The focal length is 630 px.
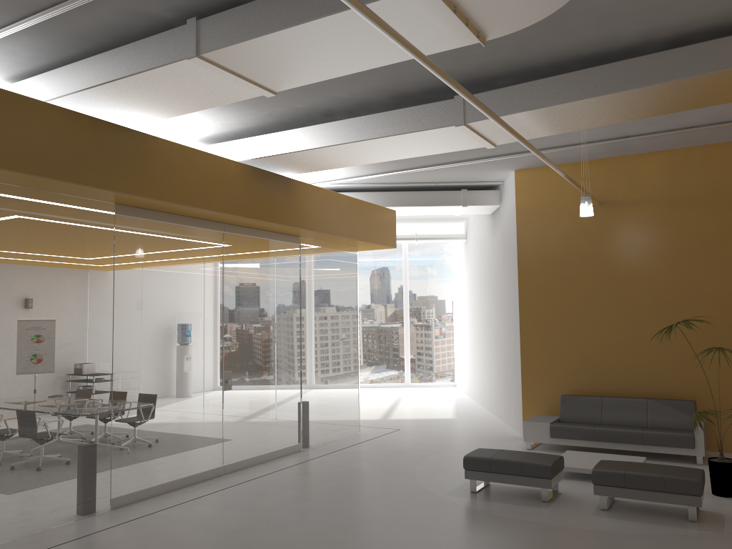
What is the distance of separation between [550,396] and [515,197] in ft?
11.1

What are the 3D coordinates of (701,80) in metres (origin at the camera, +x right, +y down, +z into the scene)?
(3.01, -1.74, 5.69)

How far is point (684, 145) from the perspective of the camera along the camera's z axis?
946cm

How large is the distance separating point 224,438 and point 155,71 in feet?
15.7

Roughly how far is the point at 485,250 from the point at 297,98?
7461 millimetres

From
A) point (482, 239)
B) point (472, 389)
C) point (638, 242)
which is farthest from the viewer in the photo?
point (472, 389)

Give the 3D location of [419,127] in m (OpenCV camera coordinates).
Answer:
(0.59, -1.61, 6.94)

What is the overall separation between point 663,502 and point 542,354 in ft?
14.4

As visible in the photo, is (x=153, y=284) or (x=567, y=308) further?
(x=567, y=308)

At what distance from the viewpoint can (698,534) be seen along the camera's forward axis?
570 cm

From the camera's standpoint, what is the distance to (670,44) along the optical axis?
595cm

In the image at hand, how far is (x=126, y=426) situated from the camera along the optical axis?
6.95 m

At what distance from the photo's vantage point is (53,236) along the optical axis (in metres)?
6.30

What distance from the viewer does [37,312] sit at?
6116 mm

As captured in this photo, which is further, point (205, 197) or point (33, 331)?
point (205, 197)

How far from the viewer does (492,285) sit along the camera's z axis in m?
12.9

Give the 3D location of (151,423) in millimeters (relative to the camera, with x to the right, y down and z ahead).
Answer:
(-2453, 1702, 7240)

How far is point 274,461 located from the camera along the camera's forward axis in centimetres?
895

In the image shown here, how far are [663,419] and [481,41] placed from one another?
21.8 feet

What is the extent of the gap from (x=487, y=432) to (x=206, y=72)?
790 centimetres

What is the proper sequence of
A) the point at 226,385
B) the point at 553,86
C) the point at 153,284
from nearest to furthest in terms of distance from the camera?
the point at 553,86, the point at 153,284, the point at 226,385

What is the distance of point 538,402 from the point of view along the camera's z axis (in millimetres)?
10456

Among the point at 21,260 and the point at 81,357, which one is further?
the point at 81,357
